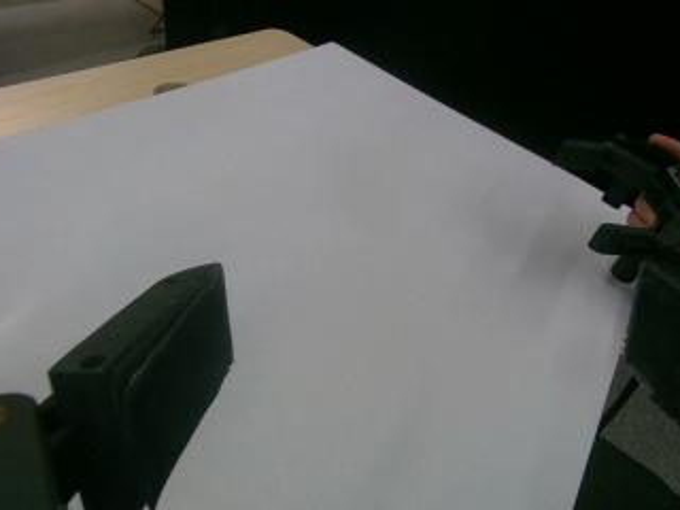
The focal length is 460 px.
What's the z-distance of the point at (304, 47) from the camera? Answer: 0.673 meters
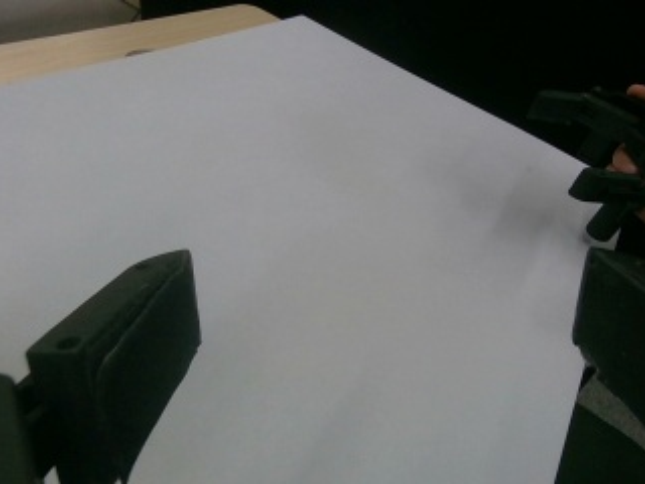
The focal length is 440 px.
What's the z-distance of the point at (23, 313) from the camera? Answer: 0.244 meters
